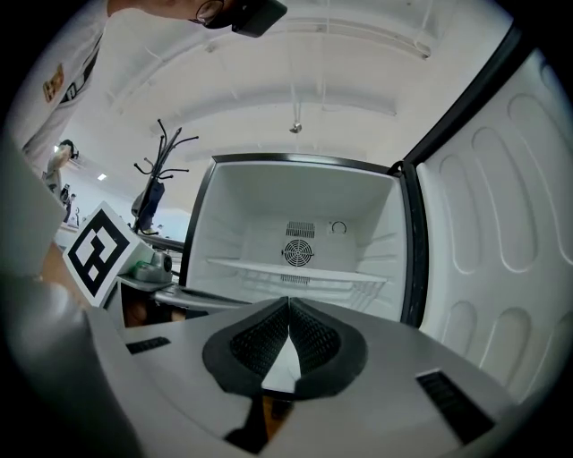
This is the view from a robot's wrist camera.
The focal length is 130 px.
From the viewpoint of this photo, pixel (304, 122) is 249.2 centimetres away.
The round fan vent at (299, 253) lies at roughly 42.1 centimetres from the camera.
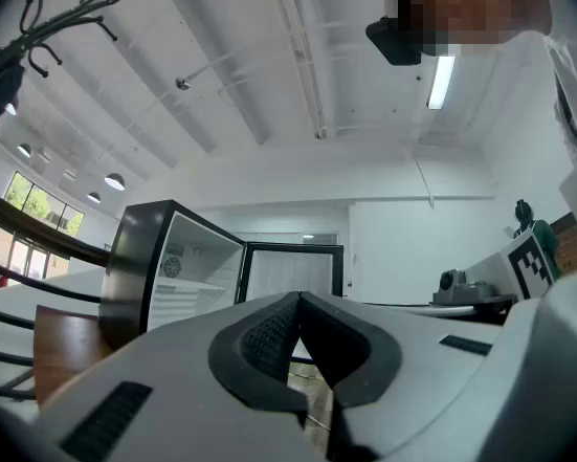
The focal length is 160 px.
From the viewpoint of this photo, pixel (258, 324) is 7.1 centimetres away.
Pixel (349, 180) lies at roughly 243.5 centimetres from the camera.
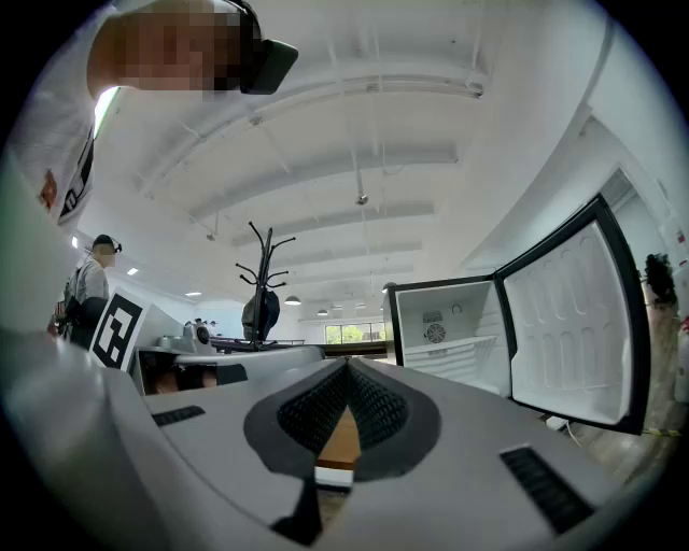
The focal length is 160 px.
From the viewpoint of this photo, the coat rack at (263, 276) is 97.8 centimetres away.
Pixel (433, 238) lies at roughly 421.1 centimetres from the camera.
